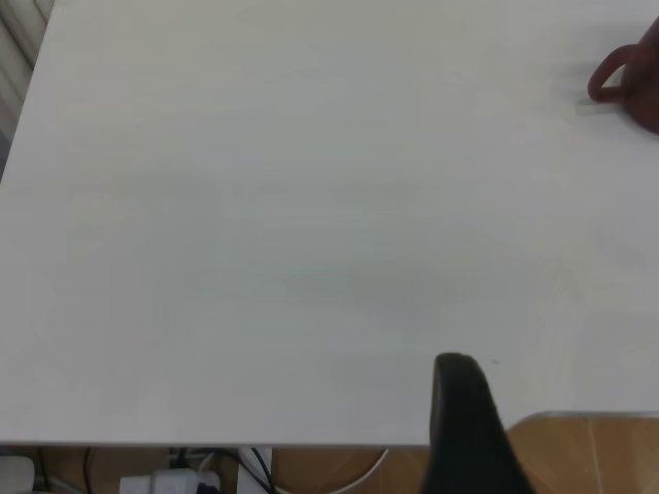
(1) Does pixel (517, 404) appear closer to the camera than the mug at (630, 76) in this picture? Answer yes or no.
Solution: Yes
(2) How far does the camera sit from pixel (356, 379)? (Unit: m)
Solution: Around 0.466 m
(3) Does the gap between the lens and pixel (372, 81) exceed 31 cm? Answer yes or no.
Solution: Yes
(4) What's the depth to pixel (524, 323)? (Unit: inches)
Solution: Around 18.9 in
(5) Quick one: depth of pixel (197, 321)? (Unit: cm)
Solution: Around 48.9 cm
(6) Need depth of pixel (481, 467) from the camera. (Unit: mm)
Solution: Around 86 mm
